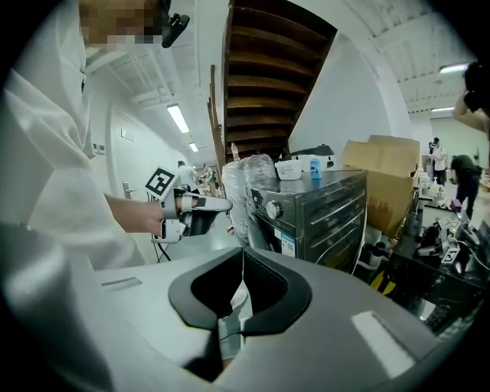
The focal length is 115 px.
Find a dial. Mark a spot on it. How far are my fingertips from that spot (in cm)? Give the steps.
Where the fingertips would meet: at (238, 247), depth ≈ 10.7 cm
Dial: at (273, 209), depth ≈ 39.4 cm
Ahead = object depth − fingertip depth = 39.4 − 10.7 = 28.7 cm
Right of the fingertips ≈ 10.5 cm
Down from the fingertips ≈ 0.4 cm
Straight-line distance = √(ahead² + right² + down²) = √(28.7² + 10.5² + 0.4²) = 30.6 cm
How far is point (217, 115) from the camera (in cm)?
187.2
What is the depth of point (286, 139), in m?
2.137
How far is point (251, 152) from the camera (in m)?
2.135
